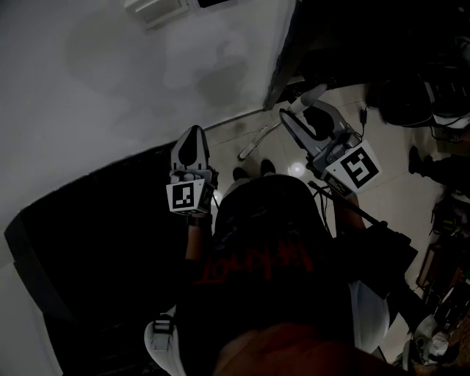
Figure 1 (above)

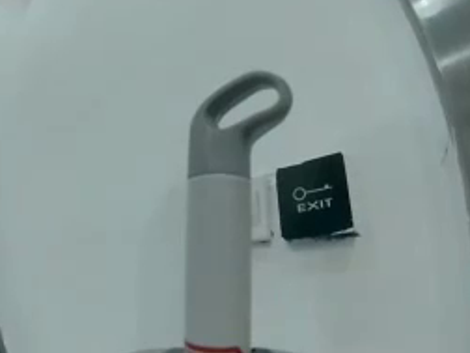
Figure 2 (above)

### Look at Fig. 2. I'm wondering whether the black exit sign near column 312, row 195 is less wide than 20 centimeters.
Yes

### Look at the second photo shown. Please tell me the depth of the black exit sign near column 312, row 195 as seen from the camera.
30.4 centimeters

